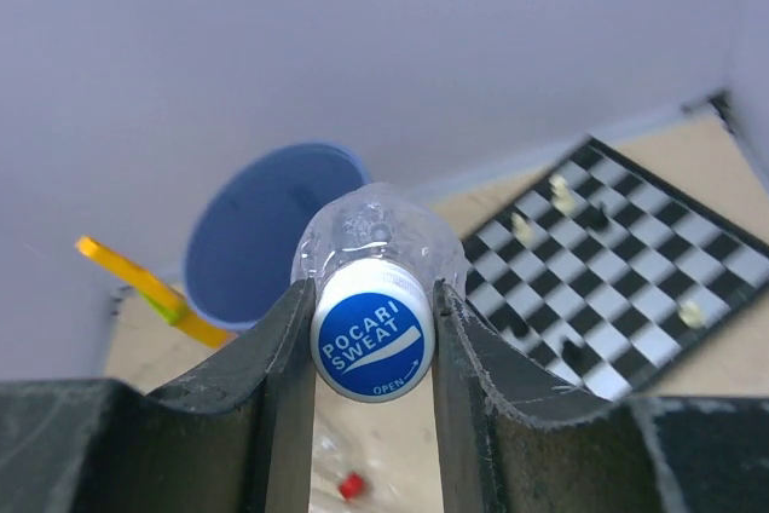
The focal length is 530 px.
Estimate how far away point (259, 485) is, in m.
0.030
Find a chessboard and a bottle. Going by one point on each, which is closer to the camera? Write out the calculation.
Chessboard: at (614, 271), depth ≈ 65.2 cm
Bottle: at (369, 286), depth ≈ 12.0 cm
Compare the depths: 12.0 < 65.2
Closer: bottle
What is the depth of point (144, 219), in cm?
92.5
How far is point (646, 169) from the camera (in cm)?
70.8
